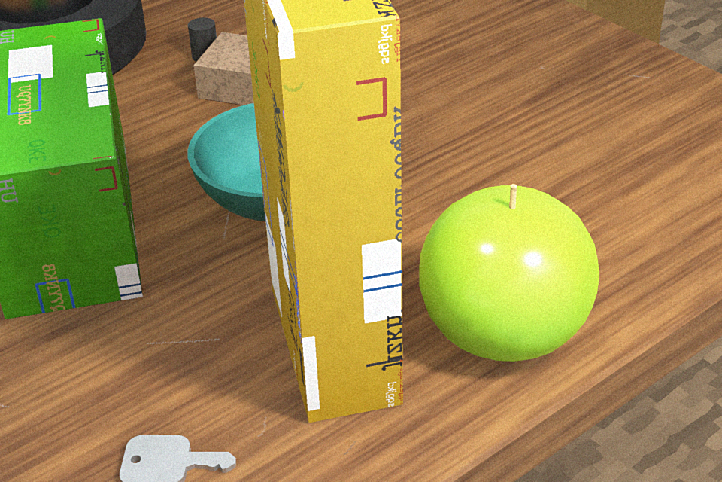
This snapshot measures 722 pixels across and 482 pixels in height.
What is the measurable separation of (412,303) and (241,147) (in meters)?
0.135

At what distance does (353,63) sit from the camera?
0.369 metres

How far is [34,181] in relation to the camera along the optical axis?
1.565ft

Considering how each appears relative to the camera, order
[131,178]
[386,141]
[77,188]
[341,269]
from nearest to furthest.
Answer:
[386,141]
[341,269]
[77,188]
[131,178]

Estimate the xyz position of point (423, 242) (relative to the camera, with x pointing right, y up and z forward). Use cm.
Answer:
(2.9, -0.1, 55.1)

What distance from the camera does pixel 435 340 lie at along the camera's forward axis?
0.499 metres

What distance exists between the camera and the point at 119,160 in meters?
0.504

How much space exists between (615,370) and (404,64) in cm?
26.1

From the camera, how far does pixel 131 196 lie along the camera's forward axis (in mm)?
586

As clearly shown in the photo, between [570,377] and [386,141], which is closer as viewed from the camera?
[386,141]

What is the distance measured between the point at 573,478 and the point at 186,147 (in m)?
0.853

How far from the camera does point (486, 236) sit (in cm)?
45.1

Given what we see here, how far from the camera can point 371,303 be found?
433 millimetres

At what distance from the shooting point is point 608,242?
0.547 metres

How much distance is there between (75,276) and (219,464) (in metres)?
0.117

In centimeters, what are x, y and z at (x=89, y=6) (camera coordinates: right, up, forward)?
(-15.4, 13.3, 67.1)
